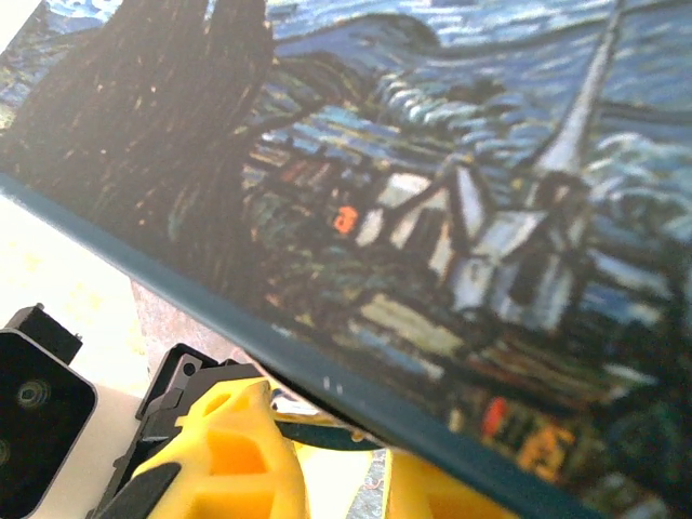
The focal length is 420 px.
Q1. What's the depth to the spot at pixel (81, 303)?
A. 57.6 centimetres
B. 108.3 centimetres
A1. A

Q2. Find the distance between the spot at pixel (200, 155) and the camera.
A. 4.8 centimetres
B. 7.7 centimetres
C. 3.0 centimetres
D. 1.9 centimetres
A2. B

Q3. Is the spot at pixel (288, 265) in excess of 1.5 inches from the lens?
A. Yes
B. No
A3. A

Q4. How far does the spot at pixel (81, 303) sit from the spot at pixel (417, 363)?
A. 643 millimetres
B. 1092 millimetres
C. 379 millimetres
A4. A

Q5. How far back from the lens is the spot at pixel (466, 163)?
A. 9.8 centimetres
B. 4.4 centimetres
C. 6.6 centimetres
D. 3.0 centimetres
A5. C

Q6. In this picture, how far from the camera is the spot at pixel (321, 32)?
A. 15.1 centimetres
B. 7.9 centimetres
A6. B

